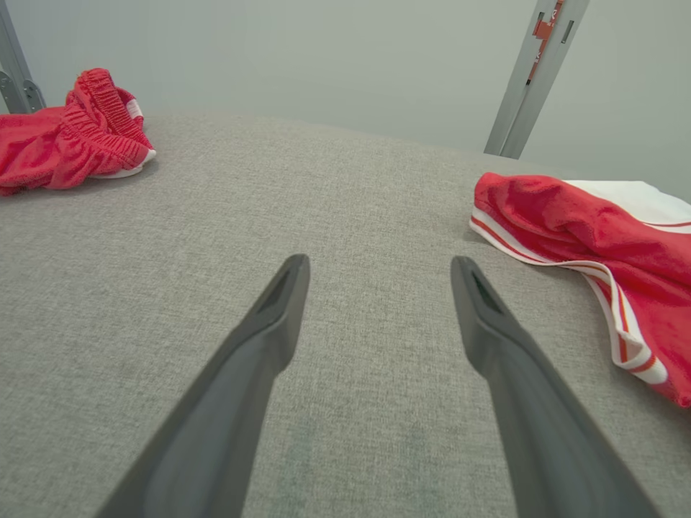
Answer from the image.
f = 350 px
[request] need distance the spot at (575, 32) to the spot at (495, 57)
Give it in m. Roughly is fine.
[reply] 0.13 m.
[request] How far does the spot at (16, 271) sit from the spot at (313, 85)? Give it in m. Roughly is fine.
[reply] 0.59 m.
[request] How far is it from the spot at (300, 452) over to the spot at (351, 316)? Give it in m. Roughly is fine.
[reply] 0.07 m.
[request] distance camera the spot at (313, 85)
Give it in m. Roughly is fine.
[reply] 0.67 m.
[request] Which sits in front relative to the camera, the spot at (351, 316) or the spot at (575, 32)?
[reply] The spot at (351, 316).
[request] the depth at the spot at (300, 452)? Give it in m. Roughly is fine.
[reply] 0.15 m.
